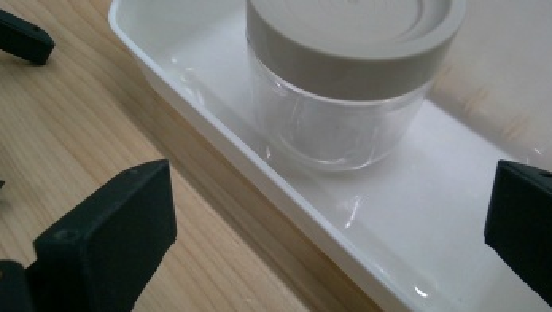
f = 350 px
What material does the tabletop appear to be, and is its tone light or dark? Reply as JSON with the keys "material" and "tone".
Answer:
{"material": "wood", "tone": "light"}
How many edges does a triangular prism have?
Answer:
Nine edges
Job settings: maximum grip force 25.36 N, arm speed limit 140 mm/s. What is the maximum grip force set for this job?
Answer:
25.36 N
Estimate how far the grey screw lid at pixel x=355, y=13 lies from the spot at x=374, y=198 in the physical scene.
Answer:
93 mm
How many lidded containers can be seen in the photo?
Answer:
Just one
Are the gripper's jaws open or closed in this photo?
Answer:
The gripper is open.
